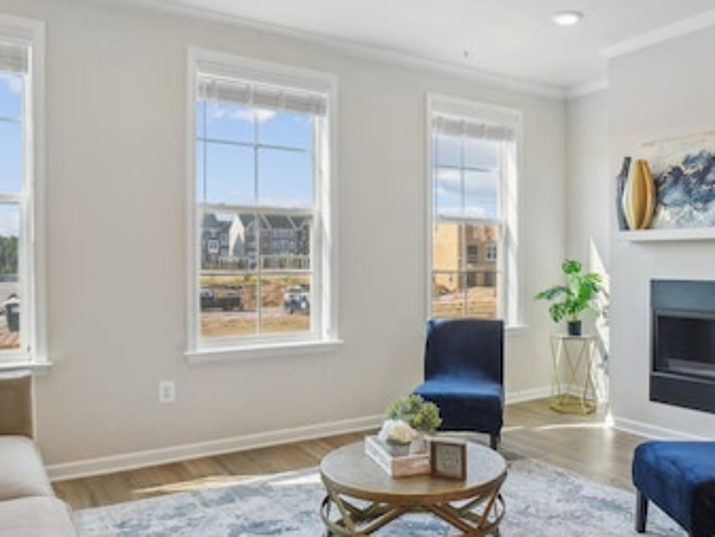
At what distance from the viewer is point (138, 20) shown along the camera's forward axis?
391 cm

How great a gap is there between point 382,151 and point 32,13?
220 cm

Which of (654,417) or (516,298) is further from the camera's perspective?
(516,298)

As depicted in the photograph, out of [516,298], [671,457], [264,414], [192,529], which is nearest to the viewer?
[671,457]

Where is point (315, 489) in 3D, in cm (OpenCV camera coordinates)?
(-20, 114, 341)

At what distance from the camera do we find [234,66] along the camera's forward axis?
417 cm

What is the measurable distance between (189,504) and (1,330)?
4.66 ft

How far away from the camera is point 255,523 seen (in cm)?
300

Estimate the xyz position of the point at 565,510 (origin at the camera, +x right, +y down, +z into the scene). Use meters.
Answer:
(0.99, 1.15, 2.98)

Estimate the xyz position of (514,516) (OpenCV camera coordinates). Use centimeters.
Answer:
(73, 115, 293)

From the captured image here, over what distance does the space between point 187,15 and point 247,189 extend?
1081 millimetres

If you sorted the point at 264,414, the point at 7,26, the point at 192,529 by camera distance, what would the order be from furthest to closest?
the point at 264,414 > the point at 7,26 > the point at 192,529

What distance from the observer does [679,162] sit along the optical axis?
154 inches

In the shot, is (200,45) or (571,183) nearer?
(200,45)

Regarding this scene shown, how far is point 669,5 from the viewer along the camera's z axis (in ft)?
12.1

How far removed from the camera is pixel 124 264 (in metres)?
3.88

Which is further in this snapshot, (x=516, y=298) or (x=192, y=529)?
(x=516, y=298)

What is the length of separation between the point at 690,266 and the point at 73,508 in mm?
3682

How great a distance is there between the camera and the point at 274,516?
10.1ft

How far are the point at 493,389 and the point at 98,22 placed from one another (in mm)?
3085

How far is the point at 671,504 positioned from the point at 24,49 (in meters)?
3.81

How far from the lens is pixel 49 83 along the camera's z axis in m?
3.68

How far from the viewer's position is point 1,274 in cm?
370
